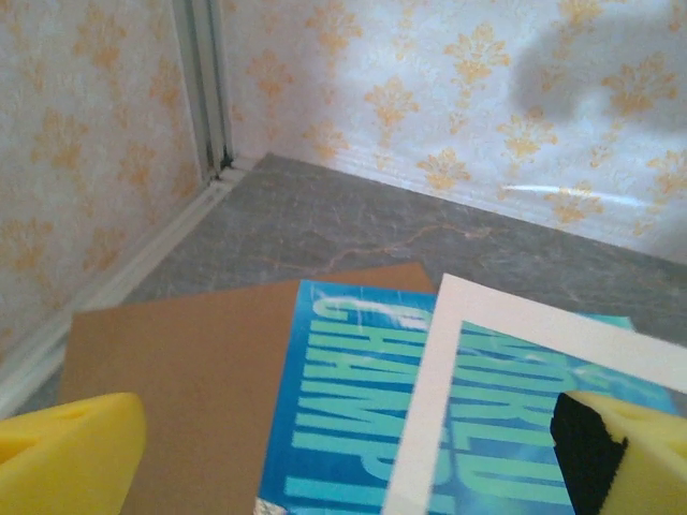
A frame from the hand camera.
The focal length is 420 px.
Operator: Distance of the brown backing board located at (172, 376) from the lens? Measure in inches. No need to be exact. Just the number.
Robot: 12
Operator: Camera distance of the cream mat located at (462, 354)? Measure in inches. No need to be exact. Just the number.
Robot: 13
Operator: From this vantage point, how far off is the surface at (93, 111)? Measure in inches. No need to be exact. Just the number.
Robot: 15
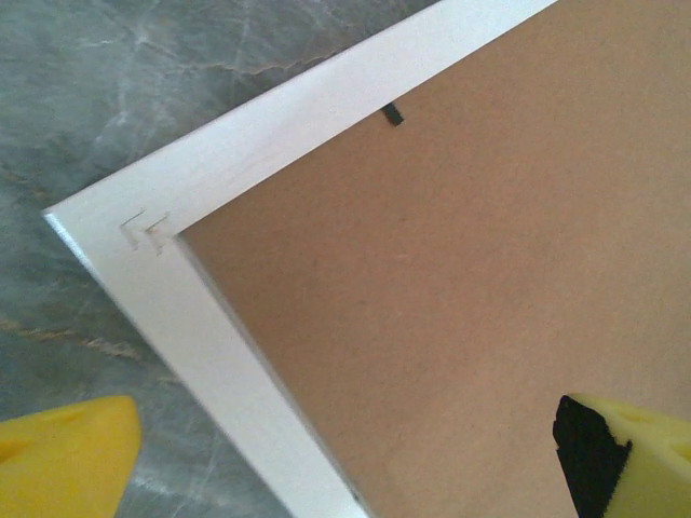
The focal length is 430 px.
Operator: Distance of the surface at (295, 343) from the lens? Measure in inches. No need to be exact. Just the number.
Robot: 5
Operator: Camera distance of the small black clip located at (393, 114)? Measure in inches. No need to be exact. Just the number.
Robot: 6
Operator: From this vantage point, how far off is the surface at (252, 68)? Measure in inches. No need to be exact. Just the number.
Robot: 5
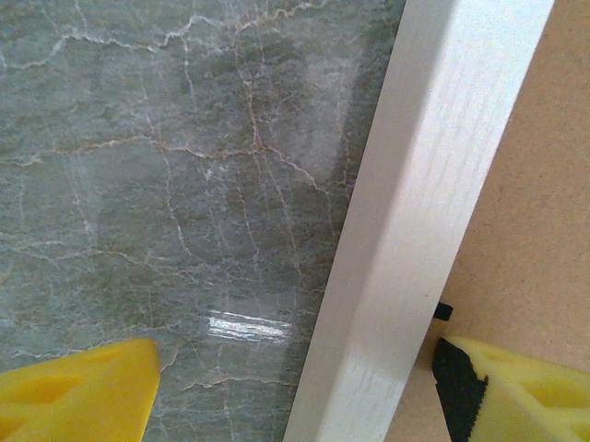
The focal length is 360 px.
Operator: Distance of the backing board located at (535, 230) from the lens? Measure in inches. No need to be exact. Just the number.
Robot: 4
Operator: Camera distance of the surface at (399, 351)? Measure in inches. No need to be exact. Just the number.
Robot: 3
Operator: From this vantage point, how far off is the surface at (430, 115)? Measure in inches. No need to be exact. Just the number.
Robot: 3
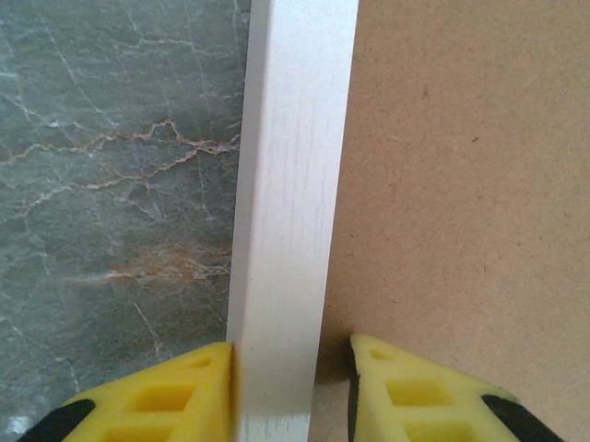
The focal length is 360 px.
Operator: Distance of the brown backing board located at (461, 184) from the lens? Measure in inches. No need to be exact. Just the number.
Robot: 4
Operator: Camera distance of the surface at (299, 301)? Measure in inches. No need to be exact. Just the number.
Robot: 3
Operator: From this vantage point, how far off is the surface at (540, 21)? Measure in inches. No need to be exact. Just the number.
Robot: 4
